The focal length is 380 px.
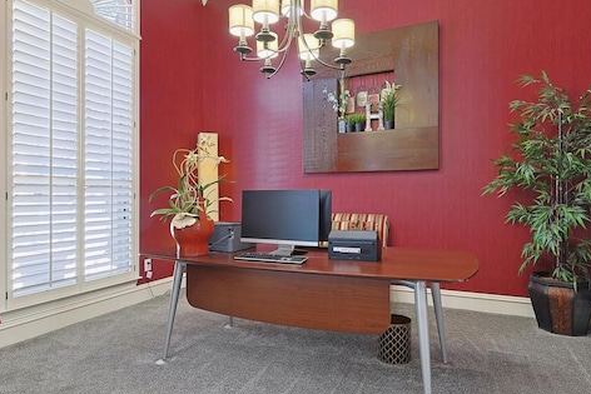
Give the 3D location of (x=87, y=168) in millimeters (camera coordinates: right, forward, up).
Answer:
(-1698, 3113, 239)

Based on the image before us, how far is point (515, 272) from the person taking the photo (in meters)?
3.17

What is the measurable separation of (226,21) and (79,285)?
10.3ft

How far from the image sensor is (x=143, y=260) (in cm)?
370

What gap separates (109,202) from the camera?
3.32 metres

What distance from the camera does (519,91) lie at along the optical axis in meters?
3.12

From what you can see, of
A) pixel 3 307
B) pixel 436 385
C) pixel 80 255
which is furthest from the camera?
pixel 80 255

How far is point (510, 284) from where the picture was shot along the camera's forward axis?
319cm

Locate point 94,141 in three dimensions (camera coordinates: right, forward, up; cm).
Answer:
(-167, 317, 46)

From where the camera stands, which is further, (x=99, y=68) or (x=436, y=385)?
(x=99, y=68)

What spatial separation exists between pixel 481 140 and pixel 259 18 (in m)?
2.13

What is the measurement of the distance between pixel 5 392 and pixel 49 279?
3.23 feet

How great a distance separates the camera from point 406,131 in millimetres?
3424

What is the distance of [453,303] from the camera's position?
11.0ft

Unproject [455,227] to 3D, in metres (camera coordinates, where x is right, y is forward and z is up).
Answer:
(1.40, 3.35, -0.26)

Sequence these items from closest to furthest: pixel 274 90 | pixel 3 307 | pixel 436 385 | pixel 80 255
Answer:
pixel 436 385
pixel 3 307
pixel 80 255
pixel 274 90

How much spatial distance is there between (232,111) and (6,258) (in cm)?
255

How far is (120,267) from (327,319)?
7.45 ft

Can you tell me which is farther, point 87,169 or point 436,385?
point 87,169

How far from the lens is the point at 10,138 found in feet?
8.48

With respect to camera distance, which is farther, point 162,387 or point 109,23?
point 109,23

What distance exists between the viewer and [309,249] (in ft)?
8.08

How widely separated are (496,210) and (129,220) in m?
3.25
